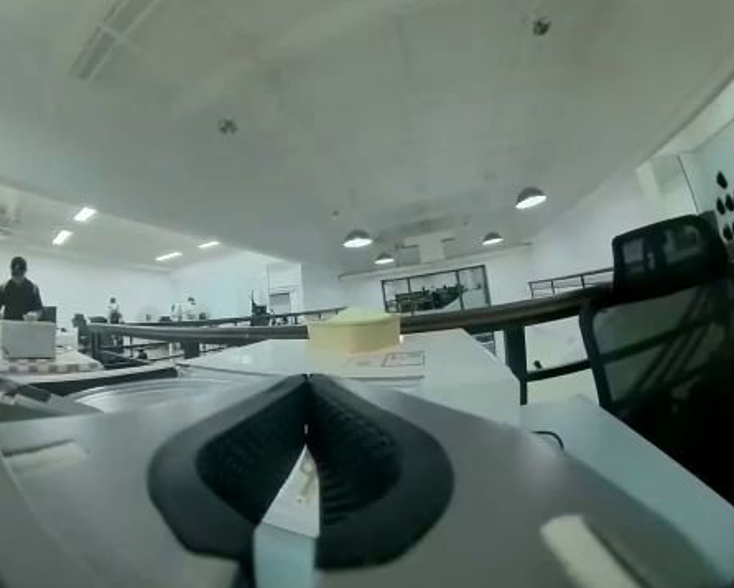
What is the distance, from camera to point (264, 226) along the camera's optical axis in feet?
11.863

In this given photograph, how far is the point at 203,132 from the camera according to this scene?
2.270 meters

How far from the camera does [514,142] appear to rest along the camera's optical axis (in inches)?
129.91

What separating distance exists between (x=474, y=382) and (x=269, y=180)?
4.069 meters

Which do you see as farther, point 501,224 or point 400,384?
point 501,224

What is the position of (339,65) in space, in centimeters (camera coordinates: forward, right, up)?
(191.3, -16.1, 230.8)

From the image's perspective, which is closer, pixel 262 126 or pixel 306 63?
pixel 306 63

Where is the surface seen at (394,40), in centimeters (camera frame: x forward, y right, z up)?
(172.8, 40.9, 239.8)

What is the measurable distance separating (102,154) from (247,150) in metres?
1.850

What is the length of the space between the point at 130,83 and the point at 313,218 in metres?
3.812

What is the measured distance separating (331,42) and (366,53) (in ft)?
1.237

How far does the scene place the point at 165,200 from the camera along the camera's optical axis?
210.2 centimetres

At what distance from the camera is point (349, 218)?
5.082 meters

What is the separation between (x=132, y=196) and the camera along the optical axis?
5.729 feet

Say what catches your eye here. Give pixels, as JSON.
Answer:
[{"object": "black chair", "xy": [668, 320]}]

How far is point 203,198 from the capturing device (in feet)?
8.377

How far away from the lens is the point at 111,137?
134.5 centimetres

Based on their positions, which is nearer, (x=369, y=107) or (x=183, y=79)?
(x=183, y=79)
